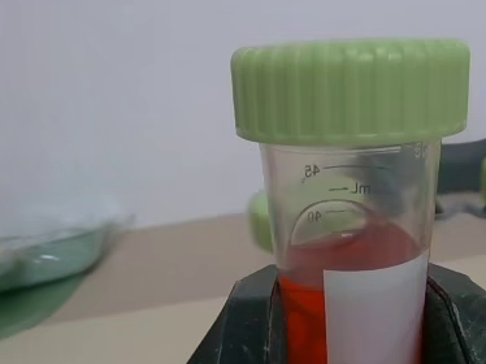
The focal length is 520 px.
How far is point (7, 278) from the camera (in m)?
0.421
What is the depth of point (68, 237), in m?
0.480
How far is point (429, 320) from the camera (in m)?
0.080
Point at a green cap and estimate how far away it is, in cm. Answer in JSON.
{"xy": [361, 91], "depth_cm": 6.2}
